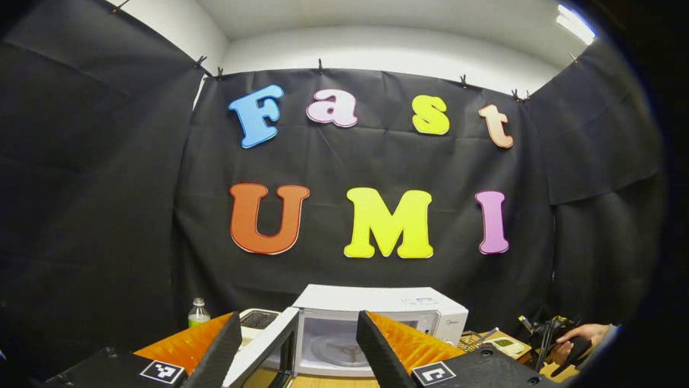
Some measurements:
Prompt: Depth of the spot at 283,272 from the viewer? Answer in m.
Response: 0.818

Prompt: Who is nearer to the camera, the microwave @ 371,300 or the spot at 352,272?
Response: microwave @ 371,300

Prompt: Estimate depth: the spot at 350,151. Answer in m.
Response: 0.984

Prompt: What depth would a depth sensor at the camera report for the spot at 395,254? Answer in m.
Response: 0.877

